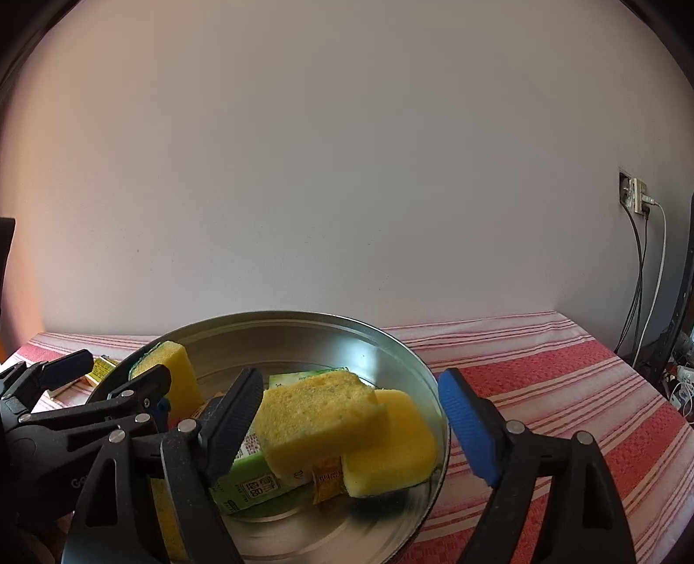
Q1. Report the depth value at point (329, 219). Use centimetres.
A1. 34.3 cm

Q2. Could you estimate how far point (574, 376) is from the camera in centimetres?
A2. 21.3 cm

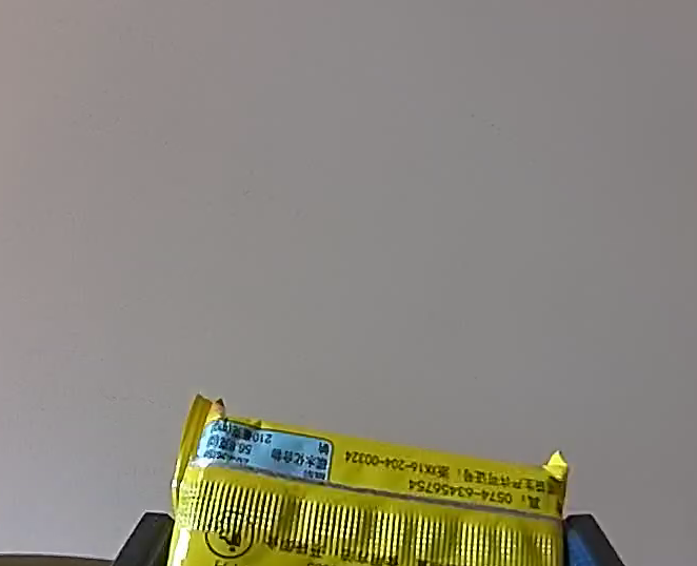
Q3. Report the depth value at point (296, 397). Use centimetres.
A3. 31.8 cm

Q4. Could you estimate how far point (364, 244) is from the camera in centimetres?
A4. 32.7 cm

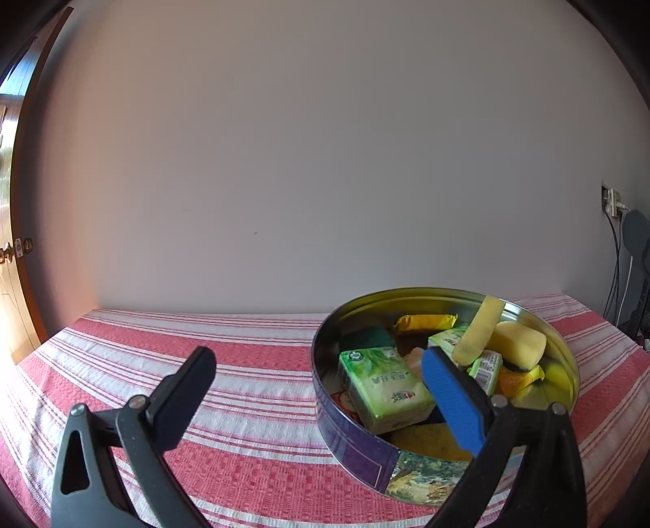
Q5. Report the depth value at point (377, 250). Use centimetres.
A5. 38.3 cm

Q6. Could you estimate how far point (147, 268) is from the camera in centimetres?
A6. 40.4 cm

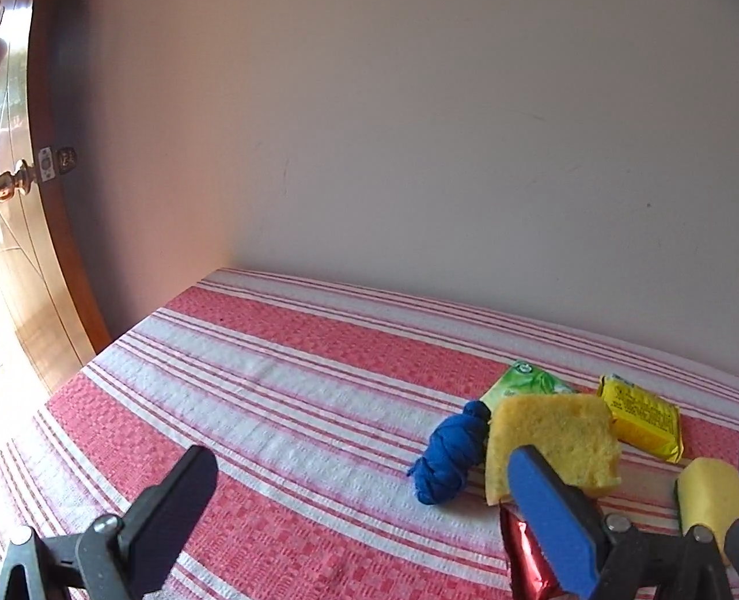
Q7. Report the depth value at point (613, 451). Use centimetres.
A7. 12.1 cm

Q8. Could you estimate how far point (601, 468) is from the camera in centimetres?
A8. 11.7 cm

